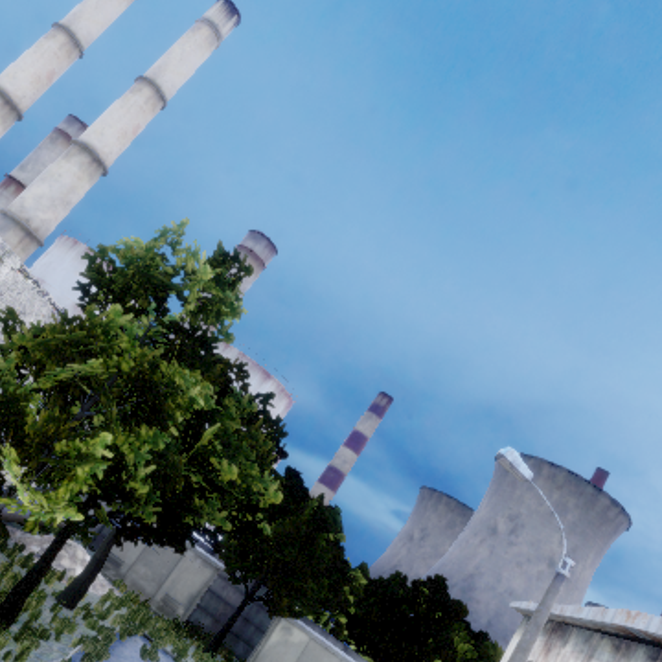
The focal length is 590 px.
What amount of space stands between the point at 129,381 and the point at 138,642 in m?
14.5

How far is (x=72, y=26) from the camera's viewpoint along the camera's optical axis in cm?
3944

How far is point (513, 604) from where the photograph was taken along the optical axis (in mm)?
27818

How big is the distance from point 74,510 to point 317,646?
67.2 ft

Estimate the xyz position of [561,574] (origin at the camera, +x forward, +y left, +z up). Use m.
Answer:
(12.57, -4.93, -5.31)

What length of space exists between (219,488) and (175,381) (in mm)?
4224

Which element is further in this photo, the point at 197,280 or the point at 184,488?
the point at 184,488

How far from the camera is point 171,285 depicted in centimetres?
1134

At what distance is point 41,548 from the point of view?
73.9 ft

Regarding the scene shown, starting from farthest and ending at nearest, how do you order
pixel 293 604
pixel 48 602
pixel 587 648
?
pixel 293 604 > pixel 587 648 > pixel 48 602

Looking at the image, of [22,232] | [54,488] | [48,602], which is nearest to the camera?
[54,488]

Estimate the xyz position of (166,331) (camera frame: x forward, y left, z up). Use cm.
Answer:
(1322, 379, -8)

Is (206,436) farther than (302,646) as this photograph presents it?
No

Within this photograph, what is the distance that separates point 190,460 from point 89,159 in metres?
27.5

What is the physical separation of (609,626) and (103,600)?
19.1 metres

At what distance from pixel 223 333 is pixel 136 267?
2339 mm

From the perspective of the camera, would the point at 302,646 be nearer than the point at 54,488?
No

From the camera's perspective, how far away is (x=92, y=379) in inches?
443

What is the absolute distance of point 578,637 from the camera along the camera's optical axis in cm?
2249

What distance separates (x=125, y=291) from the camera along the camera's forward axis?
11650 millimetres

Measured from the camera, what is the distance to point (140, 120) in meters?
38.1

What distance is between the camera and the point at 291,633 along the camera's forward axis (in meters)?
26.8

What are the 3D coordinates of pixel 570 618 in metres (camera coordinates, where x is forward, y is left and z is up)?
(22.97, -9.43, -11.51)
